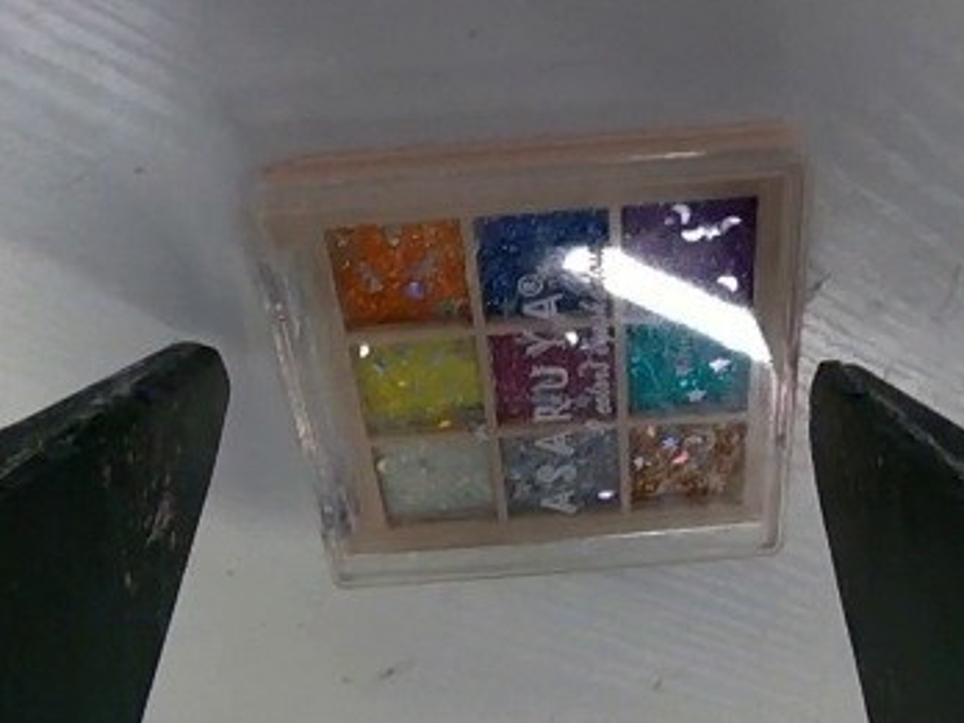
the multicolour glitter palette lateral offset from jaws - 0.4 centimetres right
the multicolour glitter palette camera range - 15.6 centimetres
